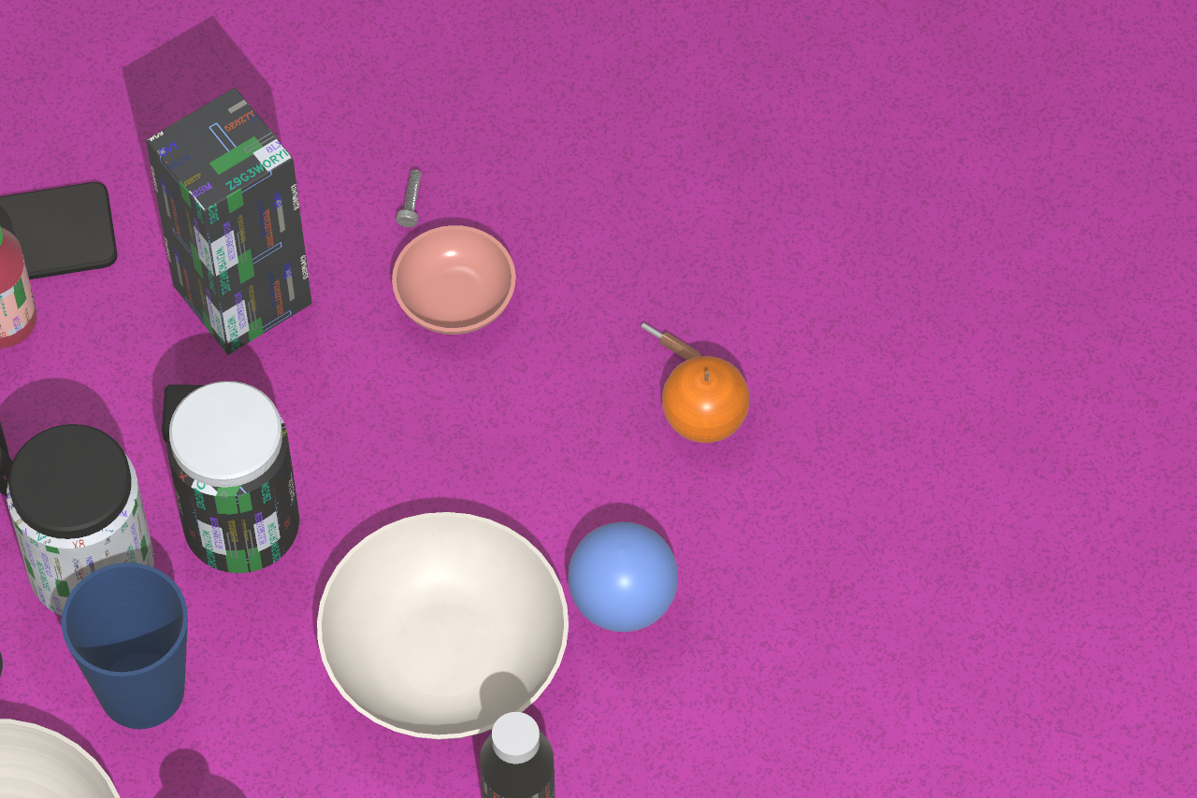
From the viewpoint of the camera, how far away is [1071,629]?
8.993ft

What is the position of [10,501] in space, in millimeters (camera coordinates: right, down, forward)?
(-382, 67, 2661)

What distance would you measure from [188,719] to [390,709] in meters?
0.135

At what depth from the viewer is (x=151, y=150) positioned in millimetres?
2707

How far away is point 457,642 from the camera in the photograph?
2.734 metres

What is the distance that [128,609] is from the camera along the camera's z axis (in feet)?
8.815

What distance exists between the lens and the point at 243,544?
2721mm

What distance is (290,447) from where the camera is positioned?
9.221ft

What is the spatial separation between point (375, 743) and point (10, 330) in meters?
0.399

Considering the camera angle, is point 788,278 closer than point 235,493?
No

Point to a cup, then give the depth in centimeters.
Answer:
(130,641), 271.7 centimeters

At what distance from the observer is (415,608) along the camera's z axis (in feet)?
9.008

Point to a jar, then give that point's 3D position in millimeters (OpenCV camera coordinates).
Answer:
[75,509], at (-337, 71, 2638)

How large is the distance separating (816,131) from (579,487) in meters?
0.334

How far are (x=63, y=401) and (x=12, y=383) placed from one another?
39 mm

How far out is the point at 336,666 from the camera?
2694 millimetres

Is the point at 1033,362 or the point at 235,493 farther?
the point at 1033,362

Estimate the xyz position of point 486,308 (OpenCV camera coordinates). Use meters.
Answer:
(-0.078, -0.063, 2.857)
